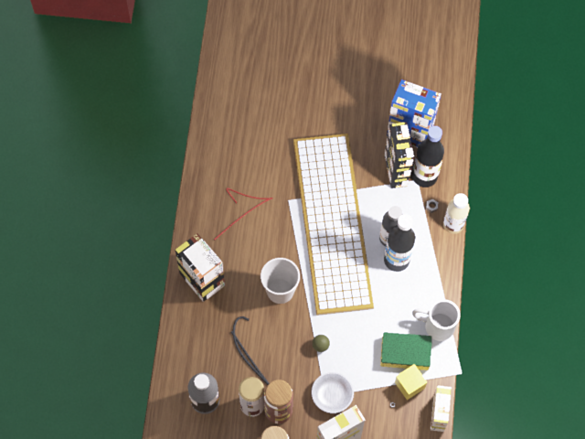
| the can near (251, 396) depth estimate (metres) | 2.9 |
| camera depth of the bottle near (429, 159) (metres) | 3.1 |
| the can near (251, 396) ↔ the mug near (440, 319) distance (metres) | 0.5 |
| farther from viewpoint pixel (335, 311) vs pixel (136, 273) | pixel (136, 273) |
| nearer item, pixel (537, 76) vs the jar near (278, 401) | jar near (278, 401) |
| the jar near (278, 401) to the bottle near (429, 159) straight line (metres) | 0.6 |
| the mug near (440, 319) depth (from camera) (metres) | 3.1 |
